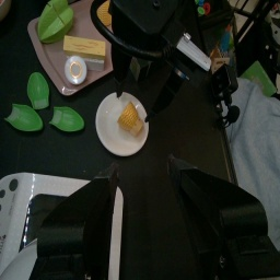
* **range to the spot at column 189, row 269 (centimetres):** 31.6
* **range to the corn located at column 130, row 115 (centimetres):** 32.6
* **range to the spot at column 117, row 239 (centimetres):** 27.6
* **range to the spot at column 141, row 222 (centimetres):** 31.6
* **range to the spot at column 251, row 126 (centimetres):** 44.6
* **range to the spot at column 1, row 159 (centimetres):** 28.9
